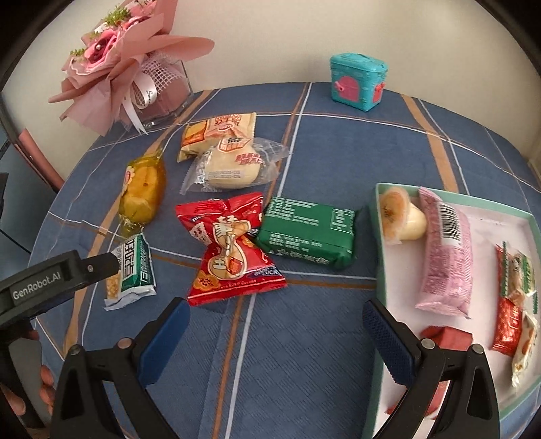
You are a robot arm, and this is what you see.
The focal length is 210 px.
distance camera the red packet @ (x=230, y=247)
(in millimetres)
132 millimetres
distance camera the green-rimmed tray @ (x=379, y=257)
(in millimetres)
136 millimetres
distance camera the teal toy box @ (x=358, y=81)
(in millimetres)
219 millimetres
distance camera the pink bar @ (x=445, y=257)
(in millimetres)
110 millimetres
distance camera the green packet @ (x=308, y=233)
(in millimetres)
146 millimetres
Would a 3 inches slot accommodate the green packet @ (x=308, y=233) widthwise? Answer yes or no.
yes
